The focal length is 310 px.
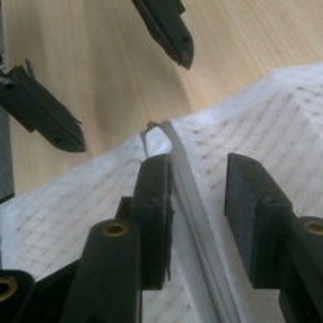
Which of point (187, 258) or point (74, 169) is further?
point (74, 169)

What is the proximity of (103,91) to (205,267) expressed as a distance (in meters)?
0.108

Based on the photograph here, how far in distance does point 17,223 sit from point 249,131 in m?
0.122

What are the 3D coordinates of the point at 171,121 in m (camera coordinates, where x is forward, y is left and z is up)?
(0.149, -0.005, 0.019)

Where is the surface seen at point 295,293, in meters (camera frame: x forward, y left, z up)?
(0.064, -0.028, -0.028)

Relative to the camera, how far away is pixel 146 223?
0.074m

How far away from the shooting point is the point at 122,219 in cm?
7.3

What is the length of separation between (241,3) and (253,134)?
3.14 inches

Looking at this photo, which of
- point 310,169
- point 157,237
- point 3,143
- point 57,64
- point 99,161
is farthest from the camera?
point 3,143

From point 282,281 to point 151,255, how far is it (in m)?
0.031

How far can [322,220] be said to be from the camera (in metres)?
0.069

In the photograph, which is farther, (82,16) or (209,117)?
(82,16)

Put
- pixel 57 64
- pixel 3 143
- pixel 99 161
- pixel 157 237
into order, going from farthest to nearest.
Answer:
pixel 3 143 → pixel 57 64 → pixel 99 161 → pixel 157 237

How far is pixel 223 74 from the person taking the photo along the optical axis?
15.4 cm

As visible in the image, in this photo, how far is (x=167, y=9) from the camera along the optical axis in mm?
118

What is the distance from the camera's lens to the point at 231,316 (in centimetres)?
11.2

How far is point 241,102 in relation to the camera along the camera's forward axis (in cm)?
14.5

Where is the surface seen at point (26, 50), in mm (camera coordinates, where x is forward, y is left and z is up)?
(203, 88, 72)

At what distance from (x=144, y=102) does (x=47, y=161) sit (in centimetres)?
6.1

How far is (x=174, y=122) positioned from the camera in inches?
5.85

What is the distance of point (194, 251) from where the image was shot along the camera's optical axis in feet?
0.408

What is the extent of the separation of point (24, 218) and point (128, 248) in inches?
4.43

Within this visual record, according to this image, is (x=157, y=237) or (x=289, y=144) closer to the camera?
(x=157, y=237)
